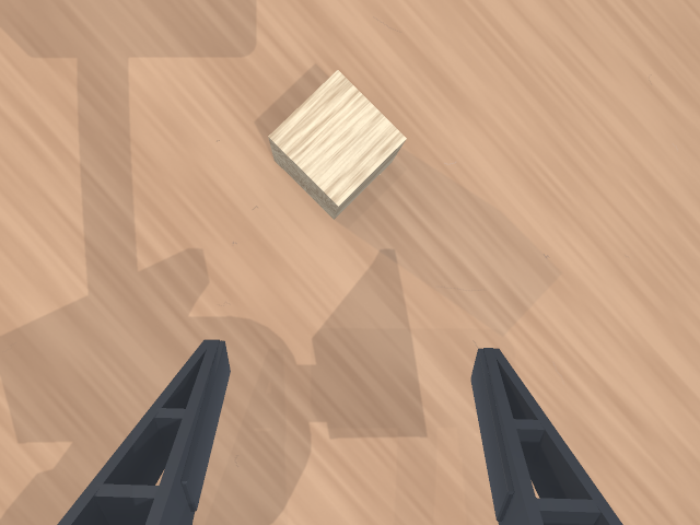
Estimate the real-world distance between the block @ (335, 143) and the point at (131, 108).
Close to 9.0 cm.
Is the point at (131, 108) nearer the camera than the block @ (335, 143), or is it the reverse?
That would be the block @ (335, 143).
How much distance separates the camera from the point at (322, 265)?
It's roughly 22.4 cm from the lens.
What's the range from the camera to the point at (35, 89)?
22.0 cm, roughly.
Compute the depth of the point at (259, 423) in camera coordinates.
The depth is 21.8 cm.
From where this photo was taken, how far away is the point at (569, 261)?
23.2 cm from the camera.
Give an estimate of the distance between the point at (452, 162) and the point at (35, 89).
They're about 17.1 cm apart.
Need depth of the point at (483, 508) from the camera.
It's 22.3 cm away.
